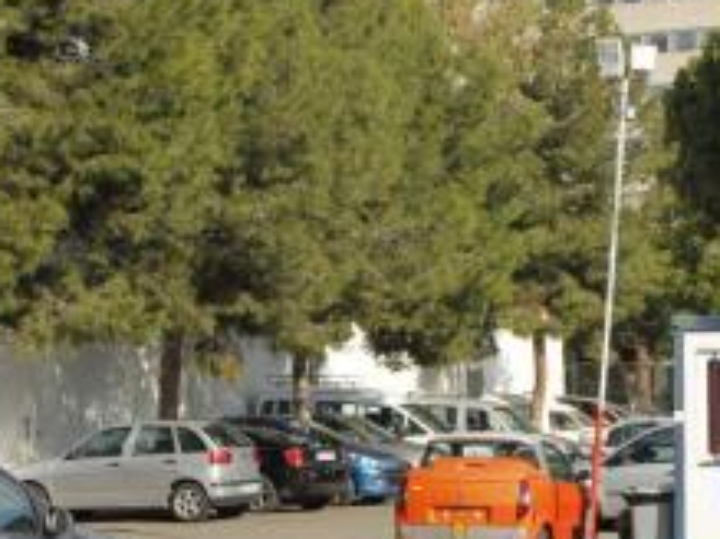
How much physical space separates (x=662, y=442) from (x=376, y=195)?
1444 cm

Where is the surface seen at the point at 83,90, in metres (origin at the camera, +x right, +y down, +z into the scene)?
(-3.66, -2.38, 28.67)

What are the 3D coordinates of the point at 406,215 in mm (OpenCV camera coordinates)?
(926, -1089, 42946)

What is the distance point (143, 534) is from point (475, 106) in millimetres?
22251

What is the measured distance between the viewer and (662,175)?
57272mm

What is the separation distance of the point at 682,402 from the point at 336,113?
18.5 m

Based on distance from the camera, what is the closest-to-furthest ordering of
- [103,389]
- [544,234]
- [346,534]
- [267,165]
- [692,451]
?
1. [692,451]
2. [346,534]
3. [267,165]
4. [103,389]
5. [544,234]

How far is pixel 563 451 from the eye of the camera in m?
27.3

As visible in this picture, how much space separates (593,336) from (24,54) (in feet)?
122

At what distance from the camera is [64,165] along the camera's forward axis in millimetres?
28827

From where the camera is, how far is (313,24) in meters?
38.1

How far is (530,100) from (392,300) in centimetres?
1604

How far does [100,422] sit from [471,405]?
7254 millimetres

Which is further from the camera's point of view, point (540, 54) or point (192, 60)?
point (540, 54)

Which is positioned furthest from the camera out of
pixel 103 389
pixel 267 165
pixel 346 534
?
pixel 103 389

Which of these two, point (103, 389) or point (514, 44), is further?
point (514, 44)

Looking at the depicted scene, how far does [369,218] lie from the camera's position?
135 ft

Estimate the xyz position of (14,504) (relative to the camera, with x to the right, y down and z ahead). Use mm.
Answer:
(-1855, 1265, 11684)

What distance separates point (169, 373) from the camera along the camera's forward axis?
129 ft

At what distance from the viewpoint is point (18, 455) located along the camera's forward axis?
39.2 m

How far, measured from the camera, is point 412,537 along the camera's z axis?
2091 cm

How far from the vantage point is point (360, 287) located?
132ft

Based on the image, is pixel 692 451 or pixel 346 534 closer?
pixel 692 451
